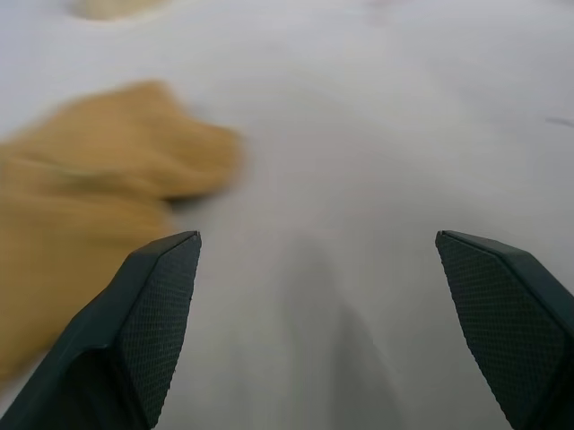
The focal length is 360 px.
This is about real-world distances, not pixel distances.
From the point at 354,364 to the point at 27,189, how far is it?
6.06 inches

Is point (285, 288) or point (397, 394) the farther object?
point (285, 288)

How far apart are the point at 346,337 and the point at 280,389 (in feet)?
0.100

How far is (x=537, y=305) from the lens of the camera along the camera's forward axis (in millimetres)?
62

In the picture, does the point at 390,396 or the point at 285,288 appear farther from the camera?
the point at 285,288

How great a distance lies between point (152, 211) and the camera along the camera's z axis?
0.160 meters

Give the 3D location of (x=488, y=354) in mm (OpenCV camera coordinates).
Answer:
(44, 30, 77)

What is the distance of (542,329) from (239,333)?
0.101m

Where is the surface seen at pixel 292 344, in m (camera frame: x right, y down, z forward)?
(0.002, 0.049, 0.133)

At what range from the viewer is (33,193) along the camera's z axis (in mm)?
149

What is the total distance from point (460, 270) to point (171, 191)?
0.137 m

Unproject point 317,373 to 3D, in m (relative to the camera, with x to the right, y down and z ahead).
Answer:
(0.010, 0.056, 0.125)

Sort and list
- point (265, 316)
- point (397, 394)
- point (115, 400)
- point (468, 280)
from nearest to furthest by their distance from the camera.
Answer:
point (115, 400) < point (468, 280) < point (397, 394) < point (265, 316)

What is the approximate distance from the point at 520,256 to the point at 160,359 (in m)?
0.078

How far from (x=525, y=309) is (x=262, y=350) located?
92mm

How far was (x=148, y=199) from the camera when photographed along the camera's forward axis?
0.535ft

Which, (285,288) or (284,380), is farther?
(285,288)

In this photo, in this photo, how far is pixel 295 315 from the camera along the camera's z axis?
140mm

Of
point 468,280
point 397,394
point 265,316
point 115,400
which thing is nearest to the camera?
point 115,400

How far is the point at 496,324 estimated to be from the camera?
0.074 meters

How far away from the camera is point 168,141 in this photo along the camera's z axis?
188mm

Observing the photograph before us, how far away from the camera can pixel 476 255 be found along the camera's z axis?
83mm

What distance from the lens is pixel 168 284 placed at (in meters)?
0.077
